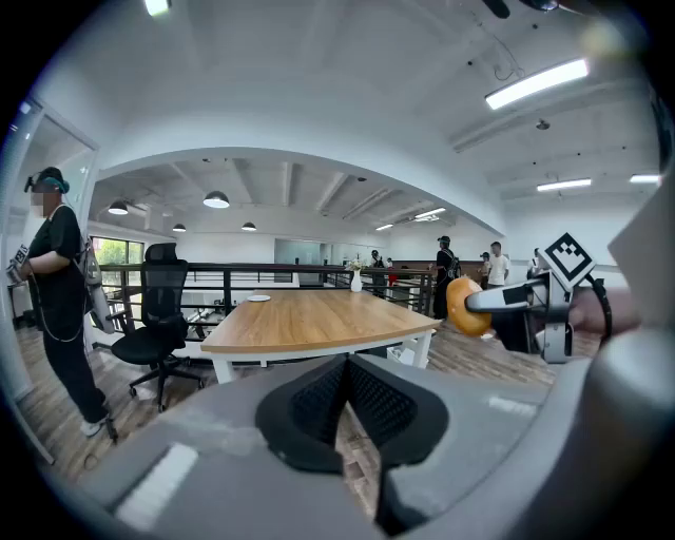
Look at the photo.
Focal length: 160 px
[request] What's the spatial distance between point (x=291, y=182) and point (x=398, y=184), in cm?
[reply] 425.3 cm.
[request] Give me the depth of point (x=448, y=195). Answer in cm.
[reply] 222.8 cm.
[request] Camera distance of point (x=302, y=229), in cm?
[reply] 686.3 cm.
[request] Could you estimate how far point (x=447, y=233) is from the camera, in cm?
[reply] 508.6 cm.
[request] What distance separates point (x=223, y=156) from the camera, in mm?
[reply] 1277 mm.
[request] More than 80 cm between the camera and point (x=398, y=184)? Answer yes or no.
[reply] Yes.
